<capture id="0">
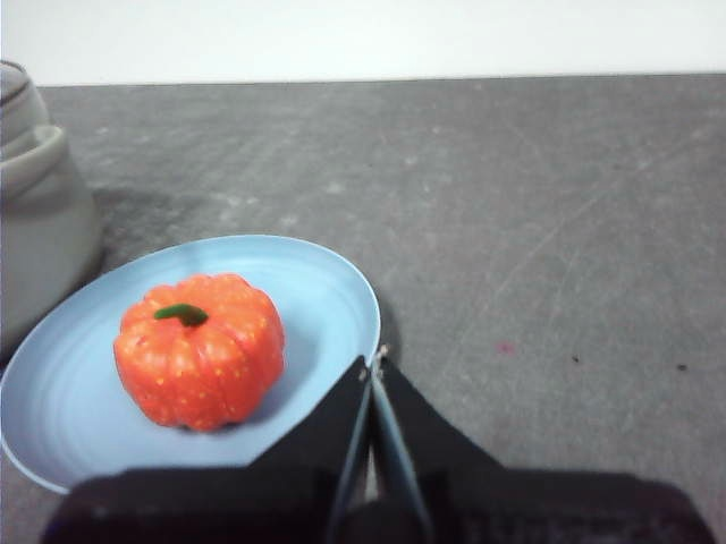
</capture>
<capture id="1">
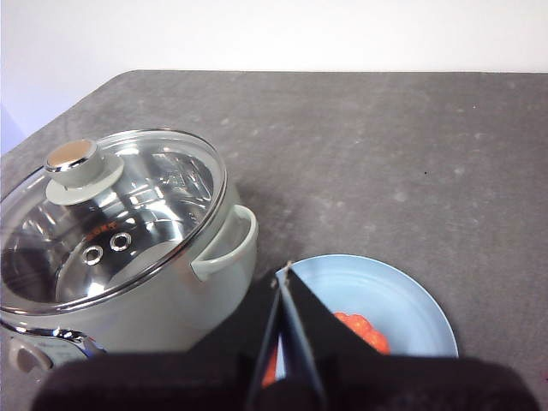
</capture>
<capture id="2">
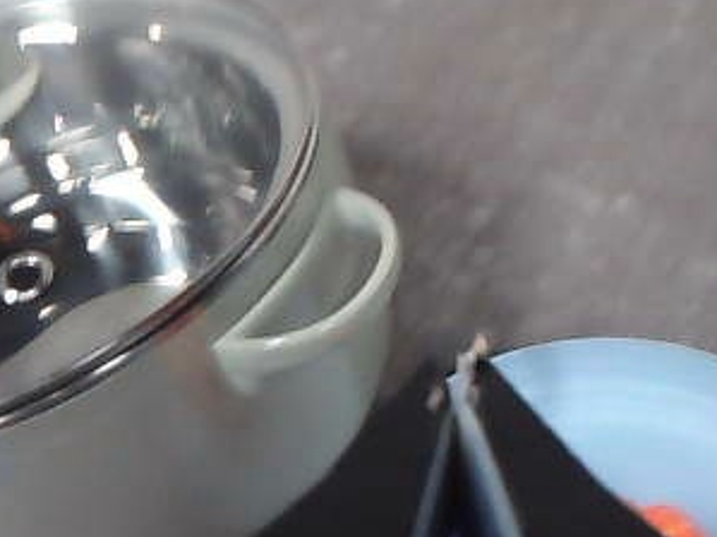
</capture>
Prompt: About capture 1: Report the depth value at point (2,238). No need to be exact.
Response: 0.36 metres.

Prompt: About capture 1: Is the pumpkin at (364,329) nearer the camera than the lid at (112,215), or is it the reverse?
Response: The pumpkin.

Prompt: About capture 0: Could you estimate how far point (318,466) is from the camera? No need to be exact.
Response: 0.08 metres.

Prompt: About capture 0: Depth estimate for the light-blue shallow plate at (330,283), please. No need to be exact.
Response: 0.33 metres.

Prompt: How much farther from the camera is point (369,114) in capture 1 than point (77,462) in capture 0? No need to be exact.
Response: 0.40 metres.

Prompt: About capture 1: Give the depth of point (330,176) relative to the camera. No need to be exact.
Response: 0.54 metres.

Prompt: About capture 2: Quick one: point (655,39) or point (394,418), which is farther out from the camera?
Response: Point (655,39).

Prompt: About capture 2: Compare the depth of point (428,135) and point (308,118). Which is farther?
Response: Point (428,135).

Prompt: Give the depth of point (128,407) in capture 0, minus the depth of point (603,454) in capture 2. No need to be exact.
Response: -0.13 metres.

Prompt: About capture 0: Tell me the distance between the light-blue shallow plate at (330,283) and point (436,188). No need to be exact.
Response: 0.17 metres.

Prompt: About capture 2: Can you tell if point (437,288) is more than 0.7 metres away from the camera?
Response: No.

